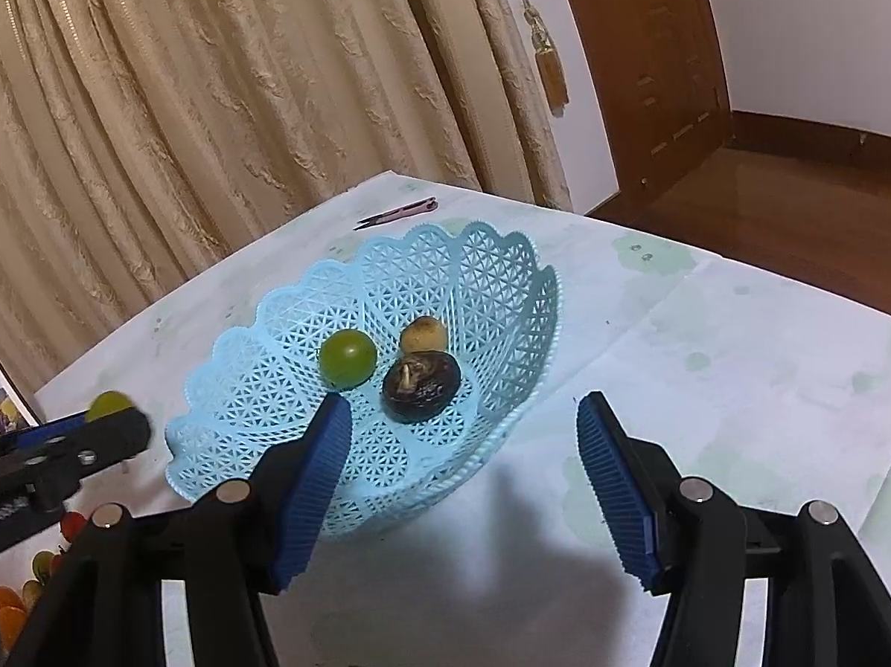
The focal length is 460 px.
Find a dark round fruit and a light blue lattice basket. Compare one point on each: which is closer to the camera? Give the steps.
Dark round fruit: pixel (421, 381), depth: about 21.5 cm
Light blue lattice basket: pixel (260, 388), depth: about 26.0 cm
Depths: 21.5 < 26.0
Closer to the camera: dark round fruit
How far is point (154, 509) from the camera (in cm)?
22.7
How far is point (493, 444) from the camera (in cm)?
13.4
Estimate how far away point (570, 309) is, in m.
0.26
